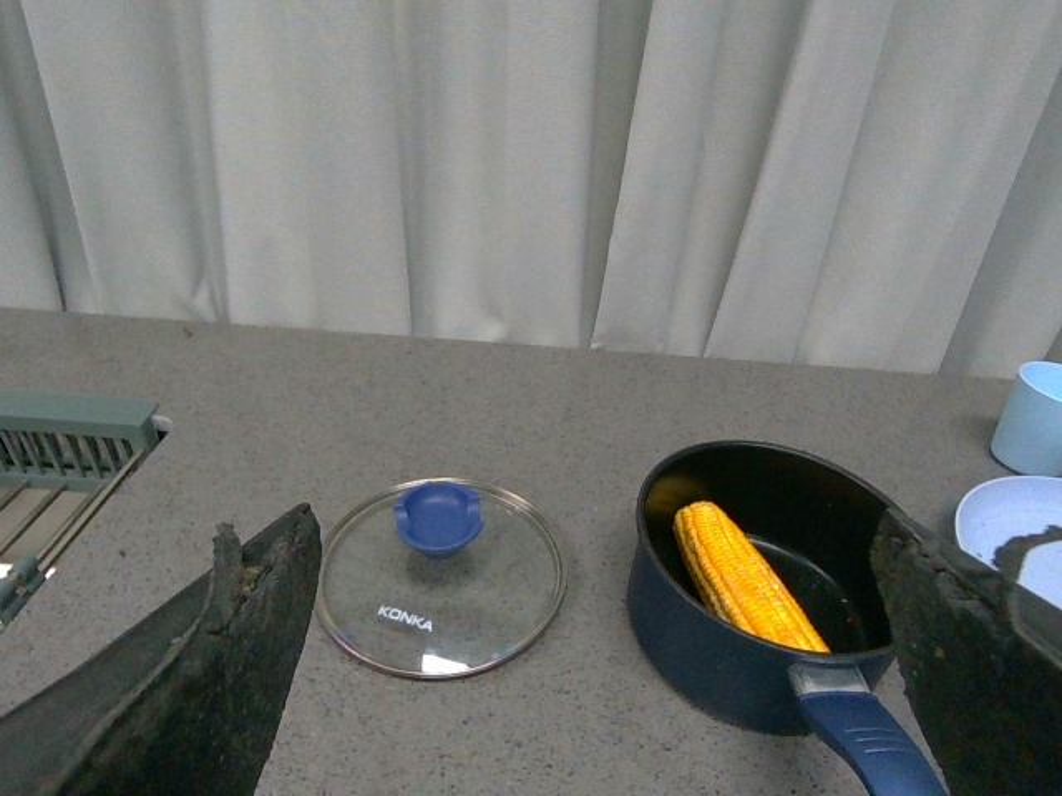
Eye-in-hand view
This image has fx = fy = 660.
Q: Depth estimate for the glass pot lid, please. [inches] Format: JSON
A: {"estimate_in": 17.4}
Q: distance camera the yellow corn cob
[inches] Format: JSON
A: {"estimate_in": 15.3}
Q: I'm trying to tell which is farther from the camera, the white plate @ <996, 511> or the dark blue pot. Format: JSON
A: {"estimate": "white plate"}
